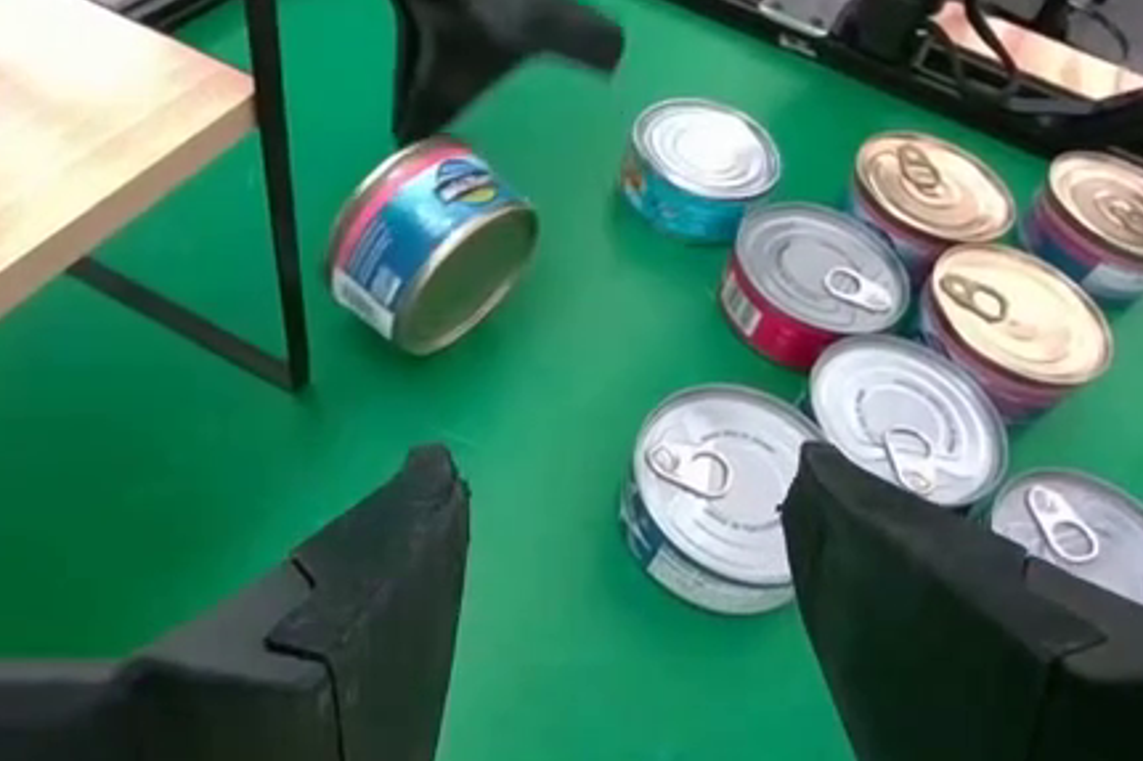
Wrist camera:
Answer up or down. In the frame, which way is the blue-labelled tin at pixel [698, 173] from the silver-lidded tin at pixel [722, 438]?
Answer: Up.
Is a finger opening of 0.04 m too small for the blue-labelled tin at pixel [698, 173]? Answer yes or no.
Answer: Yes.
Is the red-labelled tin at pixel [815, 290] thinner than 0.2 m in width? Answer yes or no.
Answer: Yes.
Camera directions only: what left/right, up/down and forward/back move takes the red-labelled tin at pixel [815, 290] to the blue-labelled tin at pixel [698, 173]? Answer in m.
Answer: Left 0.047 m / up 0.063 m / forward 0.041 m.
